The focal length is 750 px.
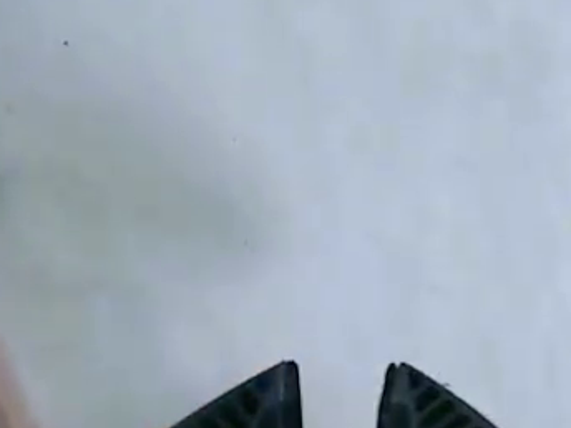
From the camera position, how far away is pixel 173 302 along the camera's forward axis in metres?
0.169

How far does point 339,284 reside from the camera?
0.163 metres

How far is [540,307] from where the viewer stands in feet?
0.520

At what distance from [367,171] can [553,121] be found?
3.8 centimetres

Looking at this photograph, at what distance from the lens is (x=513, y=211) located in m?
0.153

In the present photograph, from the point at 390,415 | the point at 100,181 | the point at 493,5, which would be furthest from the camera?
the point at 100,181

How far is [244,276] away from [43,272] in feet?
0.147

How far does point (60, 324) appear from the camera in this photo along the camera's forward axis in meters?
0.174

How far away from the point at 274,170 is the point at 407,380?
54mm

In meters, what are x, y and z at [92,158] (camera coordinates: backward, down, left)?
(-0.160, -0.011, 0.040)

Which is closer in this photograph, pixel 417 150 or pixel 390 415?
pixel 390 415

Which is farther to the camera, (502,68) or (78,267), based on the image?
(78,267)

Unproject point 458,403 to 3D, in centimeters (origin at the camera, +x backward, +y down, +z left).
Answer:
(-11.4, 3.0, -2.7)

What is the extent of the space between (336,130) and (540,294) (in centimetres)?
5.6

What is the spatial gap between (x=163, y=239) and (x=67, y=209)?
0.069 feet

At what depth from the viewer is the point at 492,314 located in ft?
0.526

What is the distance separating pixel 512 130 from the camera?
0.148 metres

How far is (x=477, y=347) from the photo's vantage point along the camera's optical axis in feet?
0.536

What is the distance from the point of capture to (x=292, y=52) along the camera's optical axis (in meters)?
0.148

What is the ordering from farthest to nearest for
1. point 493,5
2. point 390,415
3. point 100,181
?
point 100,181 > point 493,5 > point 390,415

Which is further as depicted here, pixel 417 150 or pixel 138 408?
pixel 138 408

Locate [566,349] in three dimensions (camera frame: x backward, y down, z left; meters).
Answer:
(-0.161, 0.030, -0.062)

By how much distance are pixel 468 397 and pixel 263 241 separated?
0.060m
